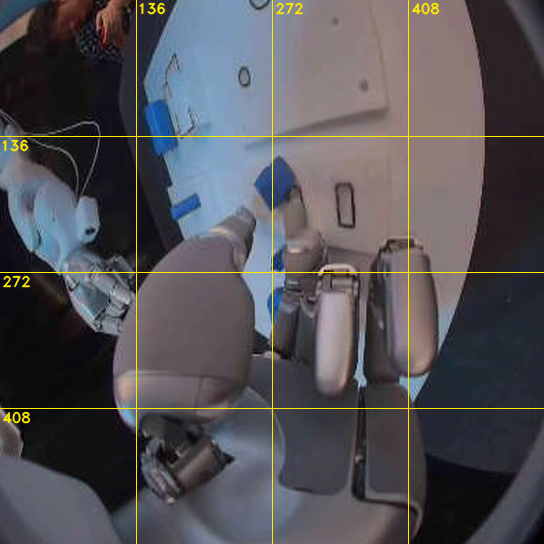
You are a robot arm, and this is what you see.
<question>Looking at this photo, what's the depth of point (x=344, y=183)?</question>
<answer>I'd say 97 mm.</answer>
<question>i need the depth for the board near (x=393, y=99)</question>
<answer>The camera is 62 mm from the board near (x=393, y=99).</answer>
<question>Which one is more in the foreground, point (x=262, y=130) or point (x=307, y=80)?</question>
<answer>That's point (x=307, y=80).</answer>
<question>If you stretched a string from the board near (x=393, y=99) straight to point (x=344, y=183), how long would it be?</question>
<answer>approx 46 mm</answer>
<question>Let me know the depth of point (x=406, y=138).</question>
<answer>That's 67 mm.</answer>
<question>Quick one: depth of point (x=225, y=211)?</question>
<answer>That's 198 mm.</answer>
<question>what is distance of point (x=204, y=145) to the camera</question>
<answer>169 mm or so.</answer>
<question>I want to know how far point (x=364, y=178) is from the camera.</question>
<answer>Roughly 89 mm from the viewpoint.</answer>
